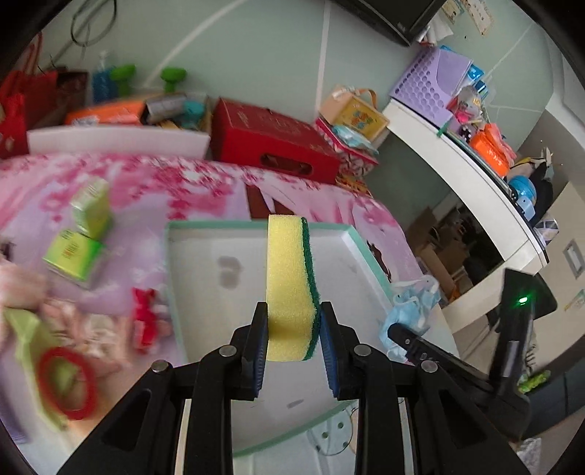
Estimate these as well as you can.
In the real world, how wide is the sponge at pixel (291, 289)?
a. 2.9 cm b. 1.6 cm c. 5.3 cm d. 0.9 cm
a
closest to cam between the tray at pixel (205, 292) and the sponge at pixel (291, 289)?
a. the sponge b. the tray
a
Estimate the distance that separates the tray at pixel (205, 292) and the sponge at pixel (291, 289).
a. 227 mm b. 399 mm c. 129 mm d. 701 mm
c
